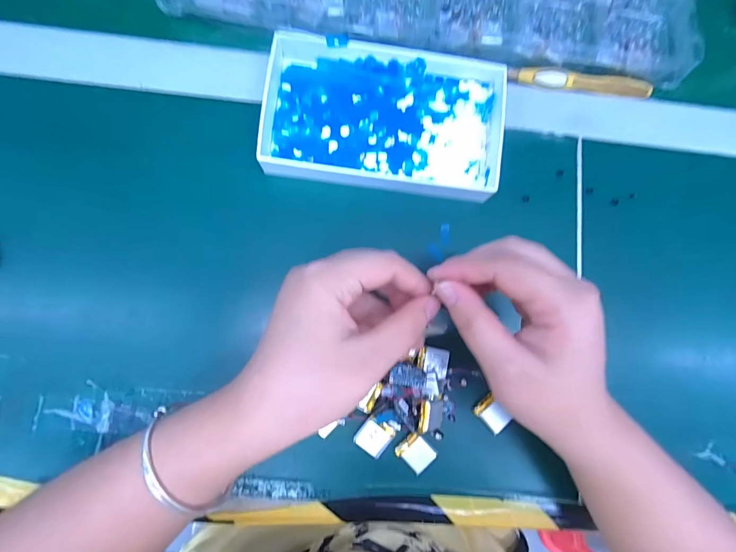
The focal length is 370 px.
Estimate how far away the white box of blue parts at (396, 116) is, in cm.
28.2
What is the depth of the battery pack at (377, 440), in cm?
25.8
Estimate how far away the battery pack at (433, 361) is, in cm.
26.6
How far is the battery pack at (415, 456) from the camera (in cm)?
25.9
